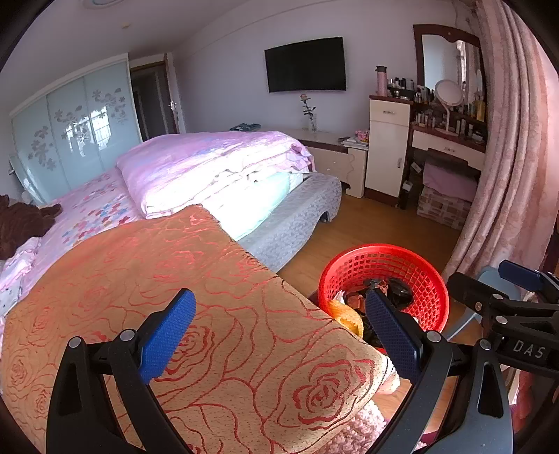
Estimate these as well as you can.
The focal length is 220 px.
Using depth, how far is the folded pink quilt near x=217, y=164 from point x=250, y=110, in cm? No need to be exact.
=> 209 cm
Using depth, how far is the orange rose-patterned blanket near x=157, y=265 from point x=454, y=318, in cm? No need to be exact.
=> 111 cm
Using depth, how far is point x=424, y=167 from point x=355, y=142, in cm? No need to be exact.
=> 54 cm
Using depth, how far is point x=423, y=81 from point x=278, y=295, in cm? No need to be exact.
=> 183 cm
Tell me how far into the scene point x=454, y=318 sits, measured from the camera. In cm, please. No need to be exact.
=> 68 cm
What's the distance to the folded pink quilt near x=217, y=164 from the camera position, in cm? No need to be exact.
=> 77 cm
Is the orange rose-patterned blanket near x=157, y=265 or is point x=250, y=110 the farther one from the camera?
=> point x=250, y=110
